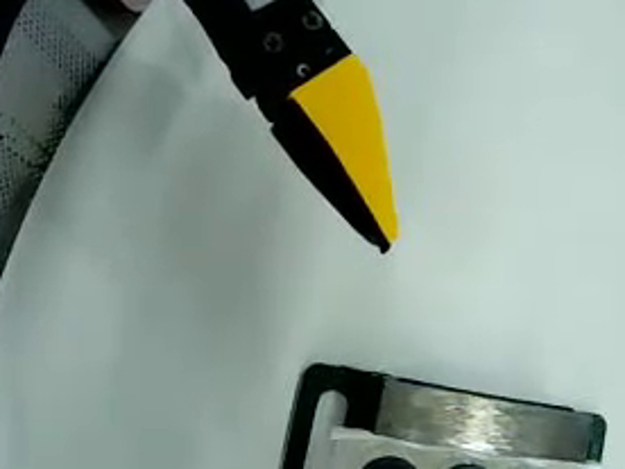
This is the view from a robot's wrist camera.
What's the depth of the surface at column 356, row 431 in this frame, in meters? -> 0.15 m
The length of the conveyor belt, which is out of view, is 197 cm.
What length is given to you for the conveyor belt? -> 197 cm
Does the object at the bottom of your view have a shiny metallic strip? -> Yes, it does.
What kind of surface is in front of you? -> It is a plain, smooth, white surface.
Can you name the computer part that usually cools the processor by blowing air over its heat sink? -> The fan
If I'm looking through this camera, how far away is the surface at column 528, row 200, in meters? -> 0.22 m
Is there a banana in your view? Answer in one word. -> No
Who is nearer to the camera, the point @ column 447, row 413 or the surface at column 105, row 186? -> the point @ column 447, row 413
